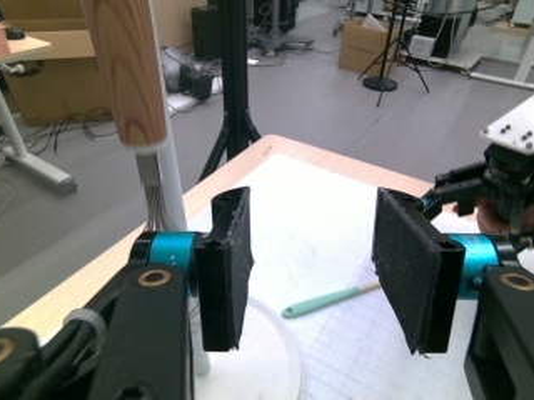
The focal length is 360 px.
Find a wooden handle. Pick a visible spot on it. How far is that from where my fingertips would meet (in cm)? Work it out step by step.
Where the fingertips would meet: at (312, 219), depth ≈ 11.2 cm
Wooden handle: at (120, 22), depth ≈ 13.2 cm
Forward = object depth - fingertip depth = 13.2 - 11.2 = 2.0 cm
Right of the fingertips ≈ -6.8 cm
Down from the fingertips ≈ -7.1 cm
Distance = √(forward² + right² + down²) = √(2.0² + (-6.8)² + (-7.1)²) = 10.0 cm
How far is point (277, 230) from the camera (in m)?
0.56
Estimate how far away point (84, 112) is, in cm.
214.5
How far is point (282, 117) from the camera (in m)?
2.33
